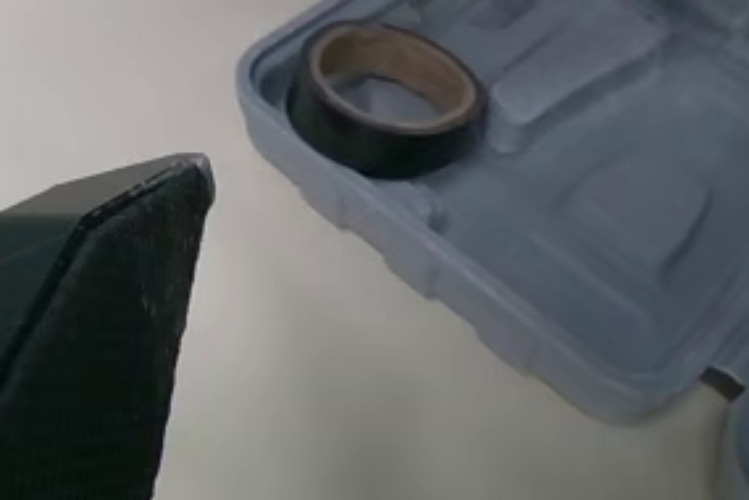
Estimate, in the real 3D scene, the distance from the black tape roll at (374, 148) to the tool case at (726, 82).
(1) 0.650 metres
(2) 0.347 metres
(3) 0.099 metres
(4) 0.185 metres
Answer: 3
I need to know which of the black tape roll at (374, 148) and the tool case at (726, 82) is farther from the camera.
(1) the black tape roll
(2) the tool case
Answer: 2
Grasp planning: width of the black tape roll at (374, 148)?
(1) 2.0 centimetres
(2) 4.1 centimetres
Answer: 2
